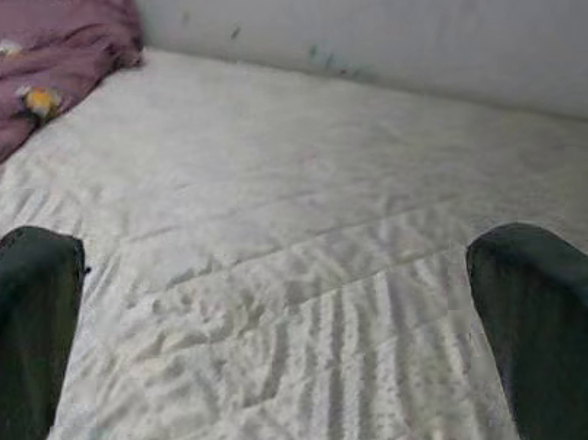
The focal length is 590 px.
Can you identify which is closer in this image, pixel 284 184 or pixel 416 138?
pixel 284 184

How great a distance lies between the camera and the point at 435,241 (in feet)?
2.715

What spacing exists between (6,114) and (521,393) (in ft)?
3.135

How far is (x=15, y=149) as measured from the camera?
0.857 meters

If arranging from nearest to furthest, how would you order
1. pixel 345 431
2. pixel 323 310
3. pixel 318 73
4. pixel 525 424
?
pixel 525 424 < pixel 345 431 < pixel 323 310 < pixel 318 73

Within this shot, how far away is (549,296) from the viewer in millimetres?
84

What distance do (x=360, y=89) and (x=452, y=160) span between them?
0.330 m

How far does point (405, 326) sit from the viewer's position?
0.666 metres

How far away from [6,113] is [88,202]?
26.1 cm

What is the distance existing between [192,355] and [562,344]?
52.4 cm

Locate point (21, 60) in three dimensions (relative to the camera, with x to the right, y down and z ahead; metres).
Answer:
(-0.507, -0.296, 1.059)

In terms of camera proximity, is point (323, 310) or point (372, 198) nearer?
point (323, 310)

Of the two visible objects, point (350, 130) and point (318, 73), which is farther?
point (318, 73)

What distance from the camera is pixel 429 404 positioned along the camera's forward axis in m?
0.577

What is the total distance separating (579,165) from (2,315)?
1198mm

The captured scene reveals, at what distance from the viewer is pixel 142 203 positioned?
0.788 metres

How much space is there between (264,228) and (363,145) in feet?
1.146

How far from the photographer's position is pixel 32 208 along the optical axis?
73.9cm

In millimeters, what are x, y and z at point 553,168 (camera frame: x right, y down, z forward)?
(454, -91, 1096)

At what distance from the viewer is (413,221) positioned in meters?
0.863

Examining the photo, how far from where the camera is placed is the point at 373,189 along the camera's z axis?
3.037ft

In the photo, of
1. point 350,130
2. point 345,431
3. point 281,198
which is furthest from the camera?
point 350,130

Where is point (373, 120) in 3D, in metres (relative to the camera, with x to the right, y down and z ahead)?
(0.151, -0.192, 1.169)
